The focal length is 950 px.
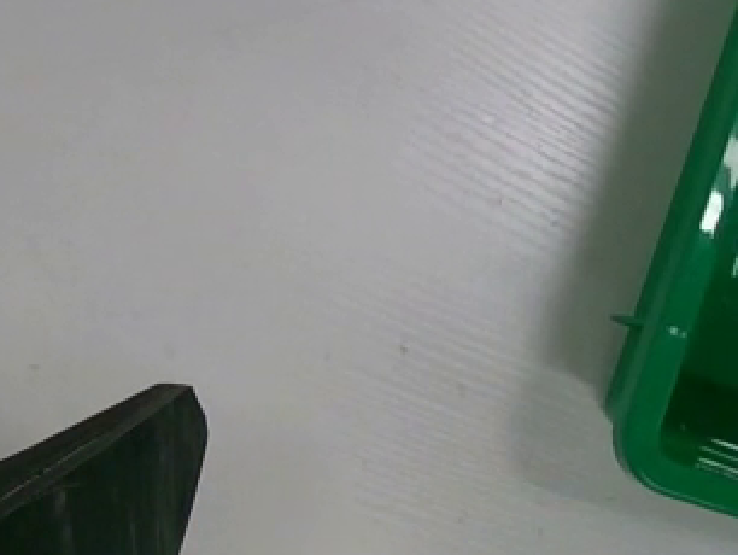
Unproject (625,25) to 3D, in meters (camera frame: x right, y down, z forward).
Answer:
(0.094, -0.092, 0.337)

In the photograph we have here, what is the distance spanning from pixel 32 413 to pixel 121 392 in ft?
0.09

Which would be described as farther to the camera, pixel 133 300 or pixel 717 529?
pixel 717 529

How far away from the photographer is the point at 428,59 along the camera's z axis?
32.9 cm

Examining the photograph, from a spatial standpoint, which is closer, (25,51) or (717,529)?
(25,51)

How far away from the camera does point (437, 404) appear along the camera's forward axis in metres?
0.33

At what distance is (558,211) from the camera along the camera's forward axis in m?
0.33

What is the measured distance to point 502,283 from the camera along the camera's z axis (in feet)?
1.09

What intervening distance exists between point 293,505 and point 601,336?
123 mm

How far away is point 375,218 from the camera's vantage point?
1.073 ft

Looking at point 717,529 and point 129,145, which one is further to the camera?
point 717,529

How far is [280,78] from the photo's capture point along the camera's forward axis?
0.32m

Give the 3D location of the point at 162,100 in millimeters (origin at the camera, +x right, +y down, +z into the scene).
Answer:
(-65, -57, 320)

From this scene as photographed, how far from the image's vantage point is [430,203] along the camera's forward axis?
32.9 centimetres

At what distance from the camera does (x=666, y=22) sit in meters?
0.34

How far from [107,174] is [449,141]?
11.3 centimetres

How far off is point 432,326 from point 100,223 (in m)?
0.11

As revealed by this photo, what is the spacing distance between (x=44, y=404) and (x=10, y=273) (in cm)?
4.2

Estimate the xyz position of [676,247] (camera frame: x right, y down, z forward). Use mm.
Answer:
(96, -10, 285)

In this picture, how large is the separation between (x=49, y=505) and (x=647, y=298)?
257 millimetres

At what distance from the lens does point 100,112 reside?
318 mm
